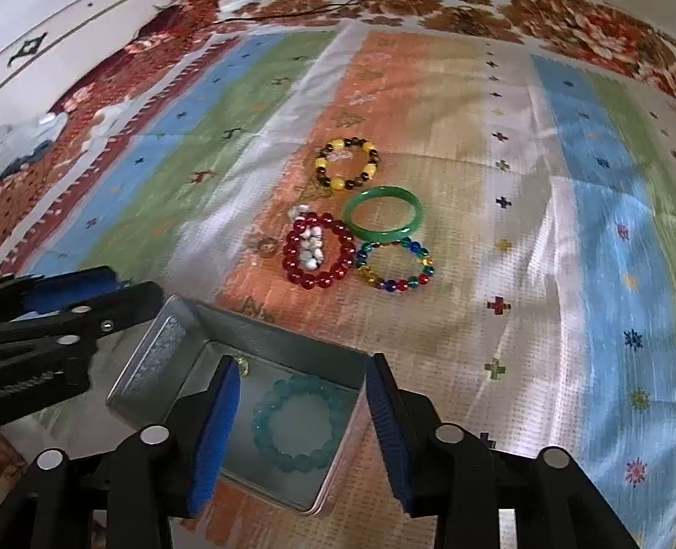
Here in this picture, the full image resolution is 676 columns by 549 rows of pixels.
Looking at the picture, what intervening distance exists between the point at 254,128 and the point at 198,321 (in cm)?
30.4

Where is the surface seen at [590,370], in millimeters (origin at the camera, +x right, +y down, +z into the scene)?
(199, 73, 229)

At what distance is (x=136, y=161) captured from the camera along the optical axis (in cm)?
44.6

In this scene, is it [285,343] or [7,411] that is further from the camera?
[285,343]

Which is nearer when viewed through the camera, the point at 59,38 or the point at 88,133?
the point at 88,133

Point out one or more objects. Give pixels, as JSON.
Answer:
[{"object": "pale blue bead bracelet", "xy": [295, 428]}]

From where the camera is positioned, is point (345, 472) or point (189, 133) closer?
point (345, 472)

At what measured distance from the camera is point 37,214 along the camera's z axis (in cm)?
41.2

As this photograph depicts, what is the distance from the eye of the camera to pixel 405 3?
0.69 metres

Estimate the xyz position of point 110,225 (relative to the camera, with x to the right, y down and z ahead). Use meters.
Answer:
(-0.272, -0.060, 0.375)

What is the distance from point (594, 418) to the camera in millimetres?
207

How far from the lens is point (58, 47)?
0.64 m

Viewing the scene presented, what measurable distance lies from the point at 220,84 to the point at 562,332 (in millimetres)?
612

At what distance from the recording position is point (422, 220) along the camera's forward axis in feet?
1.08

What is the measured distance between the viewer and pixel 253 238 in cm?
33.8

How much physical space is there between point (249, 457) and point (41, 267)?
14.07 inches

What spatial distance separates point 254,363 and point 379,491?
12.9 centimetres

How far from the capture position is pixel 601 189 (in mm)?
327
